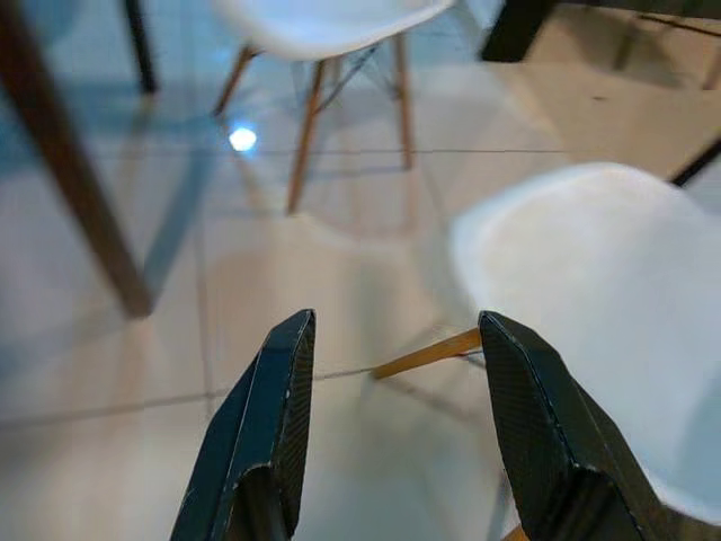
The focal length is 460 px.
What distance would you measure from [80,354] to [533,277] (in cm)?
73.7

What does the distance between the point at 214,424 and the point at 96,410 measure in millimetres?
820

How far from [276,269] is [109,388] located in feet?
1.144

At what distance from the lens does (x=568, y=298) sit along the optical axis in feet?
1.620

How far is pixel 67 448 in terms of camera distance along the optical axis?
0.739 metres

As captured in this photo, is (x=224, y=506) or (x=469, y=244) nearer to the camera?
(x=224, y=506)

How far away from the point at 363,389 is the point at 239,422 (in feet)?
2.506

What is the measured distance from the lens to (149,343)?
791 millimetres

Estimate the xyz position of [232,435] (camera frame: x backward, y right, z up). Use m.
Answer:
(-0.072, -0.020, -0.028)

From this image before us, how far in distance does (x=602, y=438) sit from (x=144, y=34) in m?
1.216

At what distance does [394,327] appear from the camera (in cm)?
87.8

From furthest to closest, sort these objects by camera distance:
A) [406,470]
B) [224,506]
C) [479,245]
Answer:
[406,470], [479,245], [224,506]

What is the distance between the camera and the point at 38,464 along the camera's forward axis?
0.730 meters

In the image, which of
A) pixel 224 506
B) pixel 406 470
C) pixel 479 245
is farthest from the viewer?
pixel 406 470

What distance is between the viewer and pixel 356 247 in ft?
3.158

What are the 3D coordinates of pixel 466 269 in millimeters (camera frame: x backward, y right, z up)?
(-489, 114, -9)

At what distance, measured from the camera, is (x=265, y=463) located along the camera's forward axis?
6.6 cm

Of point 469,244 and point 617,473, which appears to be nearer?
point 617,473

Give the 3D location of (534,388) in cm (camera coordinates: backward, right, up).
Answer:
(-8.1, 3.1, -2.2)

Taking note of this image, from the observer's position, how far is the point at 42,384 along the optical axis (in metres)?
0.761

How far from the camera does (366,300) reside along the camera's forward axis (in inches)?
35.33

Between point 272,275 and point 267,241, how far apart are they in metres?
0.080
